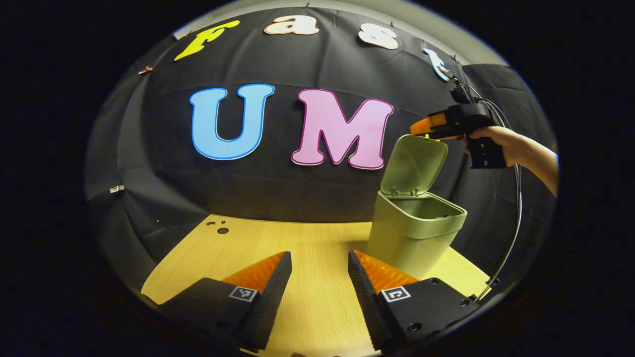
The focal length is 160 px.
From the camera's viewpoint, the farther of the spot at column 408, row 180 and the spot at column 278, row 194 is the spot at column 278, row 194.
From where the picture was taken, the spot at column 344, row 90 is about 46.2 centimeters away.
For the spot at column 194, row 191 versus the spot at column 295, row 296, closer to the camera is the spot at column 295, row 296.
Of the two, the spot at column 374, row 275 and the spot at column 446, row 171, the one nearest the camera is the spot at column 374, row 275.
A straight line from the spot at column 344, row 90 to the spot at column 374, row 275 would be 58.0 centimeters long.
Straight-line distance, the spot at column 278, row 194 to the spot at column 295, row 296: 40.8 centimeters.
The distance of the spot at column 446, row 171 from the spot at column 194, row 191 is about 121.7 centimeters.
